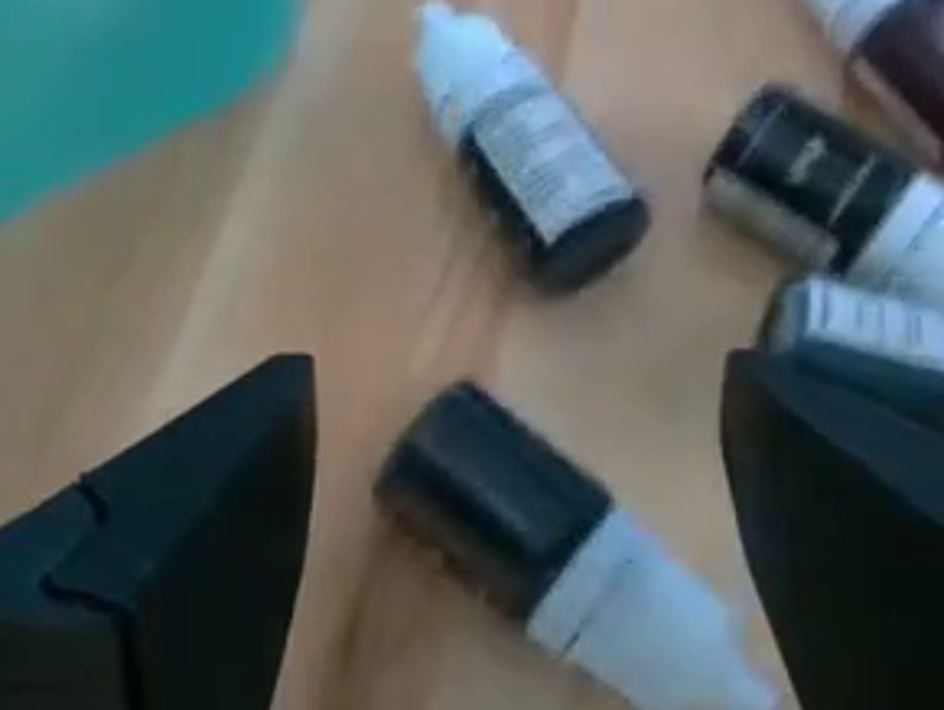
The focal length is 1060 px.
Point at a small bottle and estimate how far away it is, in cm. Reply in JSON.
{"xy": [548, 552], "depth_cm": 11.3}
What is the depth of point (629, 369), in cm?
14.2
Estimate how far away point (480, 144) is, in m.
0.144
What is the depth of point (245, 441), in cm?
8.3
